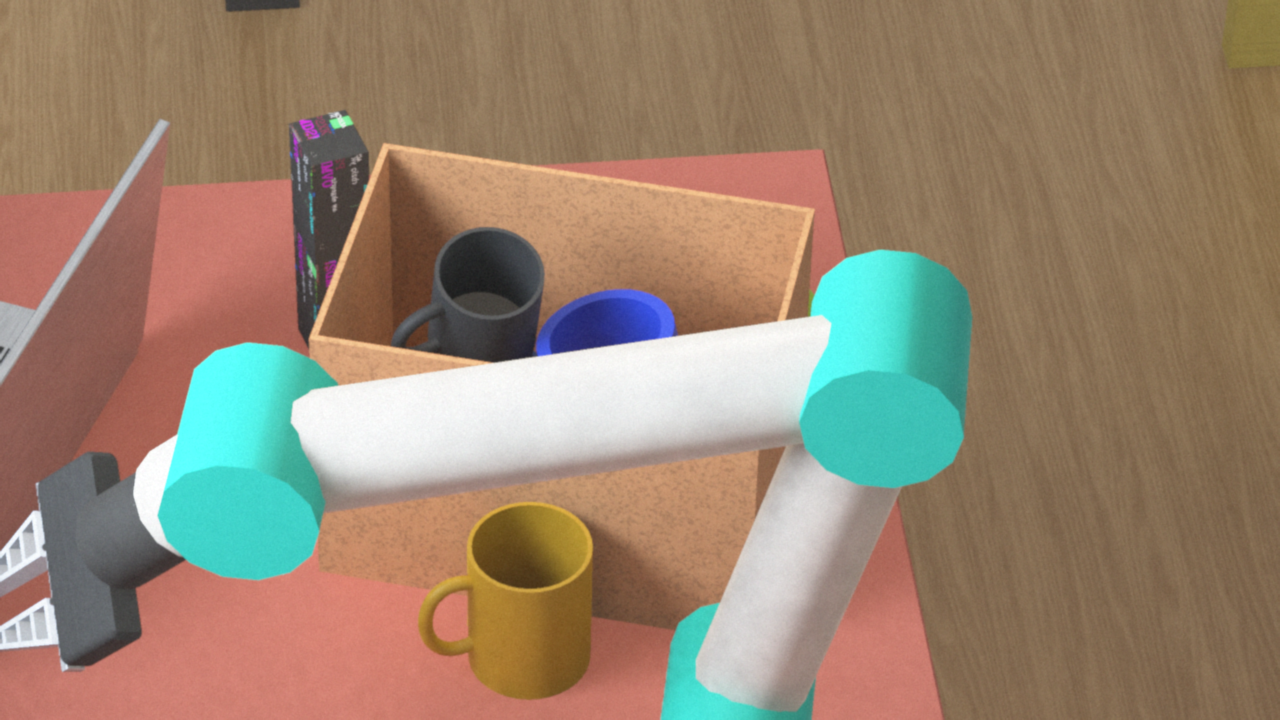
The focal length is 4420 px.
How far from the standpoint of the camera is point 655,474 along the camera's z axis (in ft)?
9.53

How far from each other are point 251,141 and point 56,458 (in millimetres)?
1436

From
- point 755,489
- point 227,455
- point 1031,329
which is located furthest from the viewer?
point 1031,329

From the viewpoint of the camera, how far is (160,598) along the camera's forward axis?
3.01 metres

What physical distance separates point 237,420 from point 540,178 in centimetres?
59.9

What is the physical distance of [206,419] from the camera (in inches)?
97.03

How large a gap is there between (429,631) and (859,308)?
57.4cm

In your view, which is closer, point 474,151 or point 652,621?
point 652,621

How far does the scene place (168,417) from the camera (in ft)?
10.31

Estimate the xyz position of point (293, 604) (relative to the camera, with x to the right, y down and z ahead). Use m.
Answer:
(-0.236, 0.167, 3.012)

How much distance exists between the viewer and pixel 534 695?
2951 mm

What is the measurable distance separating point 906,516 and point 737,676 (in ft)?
4.89

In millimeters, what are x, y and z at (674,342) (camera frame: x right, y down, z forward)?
(19, -10, 2474)

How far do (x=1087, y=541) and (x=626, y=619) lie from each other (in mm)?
1160

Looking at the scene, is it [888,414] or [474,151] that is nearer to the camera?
[888,414]

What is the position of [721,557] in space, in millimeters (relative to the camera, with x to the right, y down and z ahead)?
(54, 132, 2944)

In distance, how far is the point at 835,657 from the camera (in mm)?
2987

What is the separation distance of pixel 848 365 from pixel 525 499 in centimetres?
55.9

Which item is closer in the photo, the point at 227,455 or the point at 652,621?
the point at 227,455

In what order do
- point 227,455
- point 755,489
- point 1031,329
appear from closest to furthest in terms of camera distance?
point 227,455, point 755,489, point 1031,329

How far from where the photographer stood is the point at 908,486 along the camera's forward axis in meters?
4.13

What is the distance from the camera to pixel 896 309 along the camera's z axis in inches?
96.57

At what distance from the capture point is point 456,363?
9.419 ft
